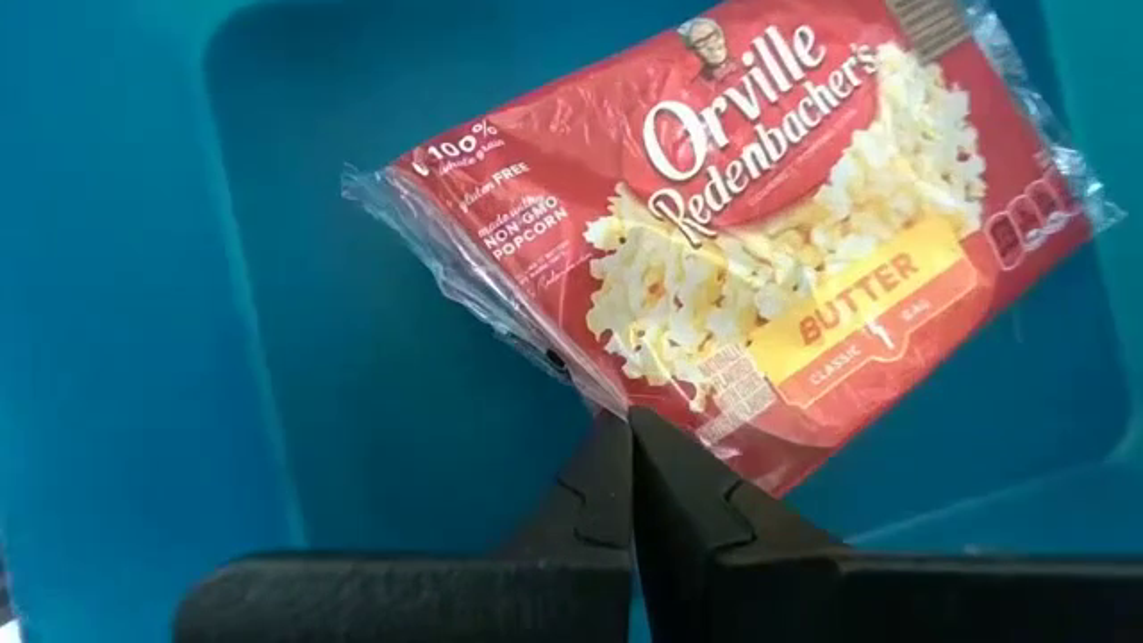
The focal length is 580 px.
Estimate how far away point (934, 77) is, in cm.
14.3
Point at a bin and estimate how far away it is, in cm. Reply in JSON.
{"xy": [259, 402], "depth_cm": 12.7}
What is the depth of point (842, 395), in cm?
13.0
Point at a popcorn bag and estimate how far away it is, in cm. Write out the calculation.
Position in the image: (747, 215)
Edge pixels: (627, 51), (906, 391)
Size in the image = sqrt((906 - 627)^2 + (391 - 51)^2) = 440 px
True size ≈ 10.1 cm
Depth = focal length * true size / size in the image = 580 * 10.1 / 440 = 13.3 cm
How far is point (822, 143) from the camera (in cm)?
13.4
